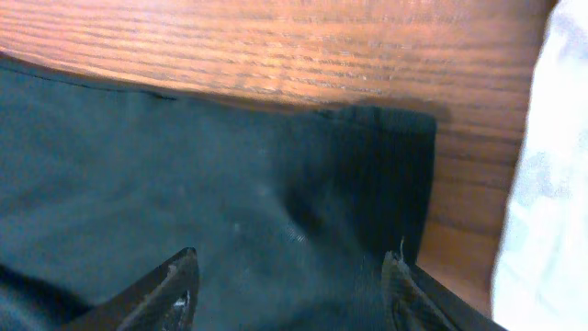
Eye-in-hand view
**How much more must the gripper move forward for its fingers to be level with the black fabric at x=148, y=173?**
about 81 mm

**Sideways move to line up with the black fabric at x=148, y=173, please.**
left 83 mm

